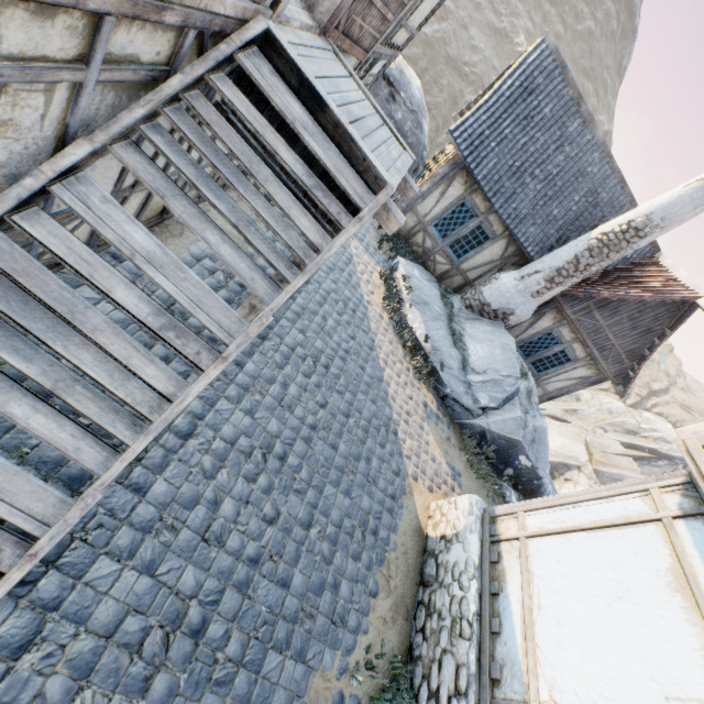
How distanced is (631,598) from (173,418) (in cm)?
522

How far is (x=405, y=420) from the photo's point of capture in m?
7.48

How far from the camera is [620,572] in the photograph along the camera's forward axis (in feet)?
13.8

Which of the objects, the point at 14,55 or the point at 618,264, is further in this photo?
the point at 618,264

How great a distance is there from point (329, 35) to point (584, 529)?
7198mm

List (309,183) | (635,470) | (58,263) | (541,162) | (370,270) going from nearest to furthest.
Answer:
(309,183)
(58,263)
(370,270)
(541,162)
(635,470)

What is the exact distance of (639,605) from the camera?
388cm

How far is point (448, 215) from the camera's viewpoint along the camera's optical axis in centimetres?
1095

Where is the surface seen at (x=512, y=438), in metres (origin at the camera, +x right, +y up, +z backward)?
(4.07, -2.19, -8.95)

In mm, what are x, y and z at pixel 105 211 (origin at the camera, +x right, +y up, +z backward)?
(-1796, 1020, -2561)

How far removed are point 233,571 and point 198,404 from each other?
1.91 meters

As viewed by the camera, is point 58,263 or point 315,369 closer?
point 58,263

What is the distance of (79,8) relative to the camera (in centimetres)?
176

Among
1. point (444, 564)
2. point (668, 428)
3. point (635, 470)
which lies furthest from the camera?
point (668, 428)

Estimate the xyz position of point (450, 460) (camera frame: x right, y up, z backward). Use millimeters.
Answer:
(2266, -2494, -8102)

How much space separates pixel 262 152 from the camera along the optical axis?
3.63 meters

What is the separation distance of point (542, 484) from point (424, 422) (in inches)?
159

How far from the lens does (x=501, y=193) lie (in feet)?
32.8

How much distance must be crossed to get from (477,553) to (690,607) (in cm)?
246

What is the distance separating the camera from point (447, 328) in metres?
10.4

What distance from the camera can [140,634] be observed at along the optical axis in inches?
120

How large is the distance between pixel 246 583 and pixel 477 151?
1083 centimetres

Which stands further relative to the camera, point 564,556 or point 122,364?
point 564,556
